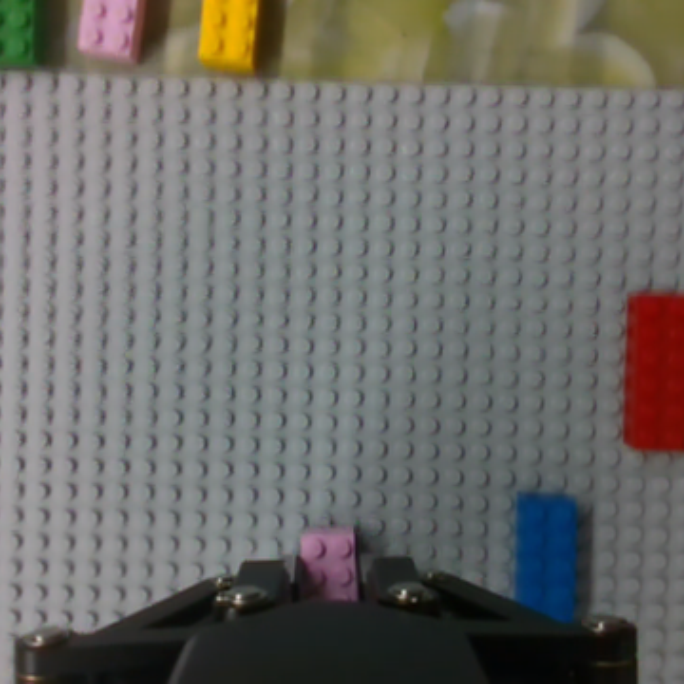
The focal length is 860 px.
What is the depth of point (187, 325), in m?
0.261
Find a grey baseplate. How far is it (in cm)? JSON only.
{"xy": [206, 323], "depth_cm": 25.9}
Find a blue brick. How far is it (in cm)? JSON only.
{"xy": [548, 555], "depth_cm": 25.3}
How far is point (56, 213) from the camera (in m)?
0.260
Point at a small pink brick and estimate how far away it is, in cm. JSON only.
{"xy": [333, 553], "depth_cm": 24.6}
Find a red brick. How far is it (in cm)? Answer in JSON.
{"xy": [658, 371], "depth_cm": 25.0}
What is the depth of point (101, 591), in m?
0.262
